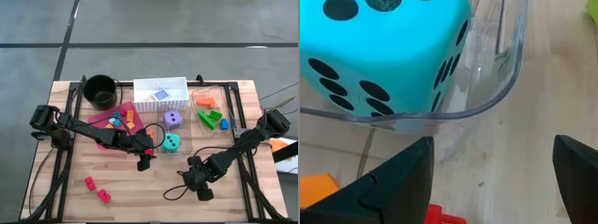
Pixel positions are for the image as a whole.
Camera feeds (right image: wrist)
> Which one is less deep in the scene, the teal die at pixel (380, 41) or point (587, 78)? Tell me briefly.
The teal die at pixel (380, 41) is closer.
> Work out how far point (595, 116) is from the camera's viewpoint. Give it in cm. Tell me briefly.
About 22.6 centimeters.
> From the camera, how far is point (423, 178)? Give it in cm. Tell me briefly.
About 9.0 centimeters.
> What's the camera depth reading for point (439, 49)? Give it in cm. Tell me briefly.
I'd say 14.1 centimeters.
